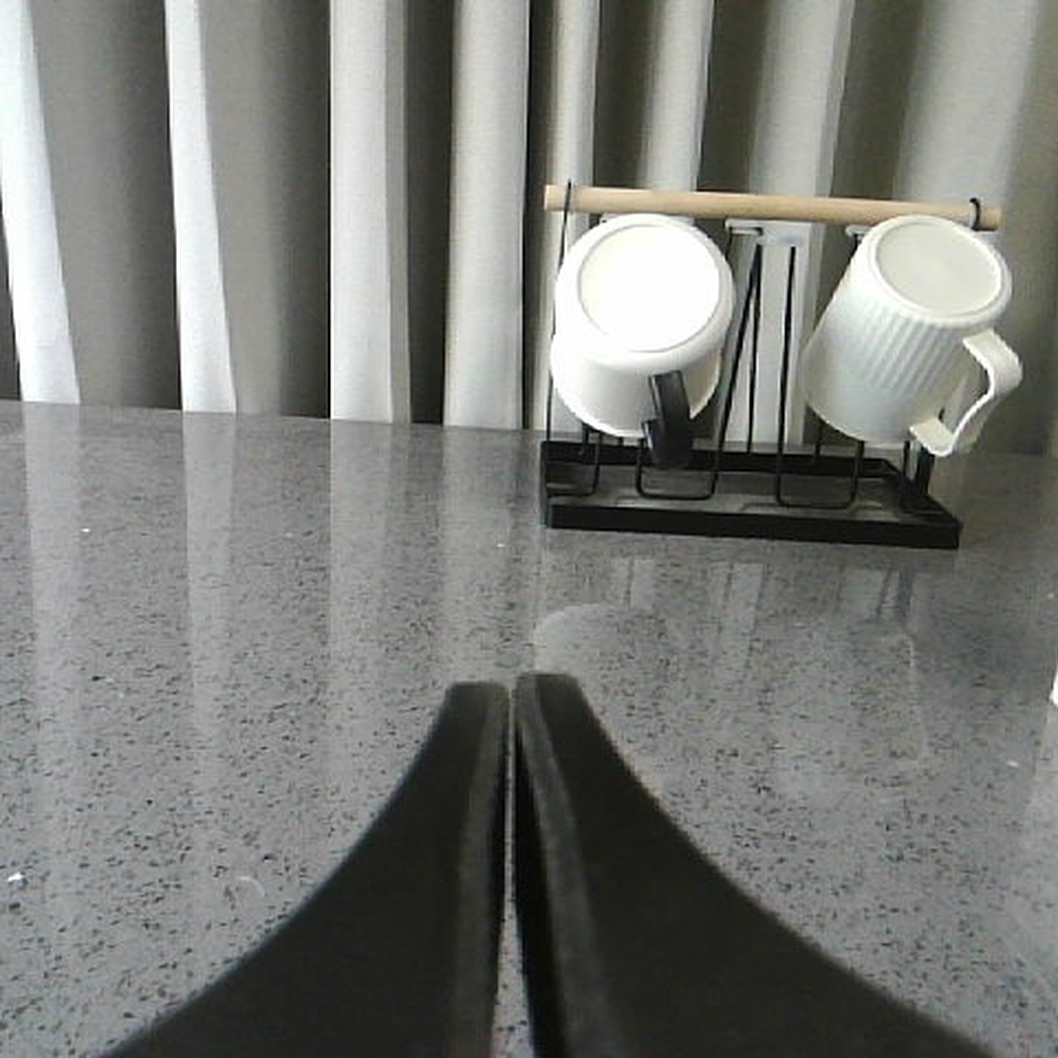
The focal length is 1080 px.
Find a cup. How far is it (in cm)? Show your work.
Position in the image: (913, 309)
Opposite edges: (872, 439), (978, 239)
Apparent span = √((978 − 872)² + (439 − 239)²) = 226 px
True span ≈ 11.2 cm
Distance = focal length × true span ÷ apparent span = 1080 × 11.2 ÷ 226 = 53.5 cm
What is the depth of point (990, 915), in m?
0.30
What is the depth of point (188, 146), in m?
0.71
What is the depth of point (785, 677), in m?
0.43
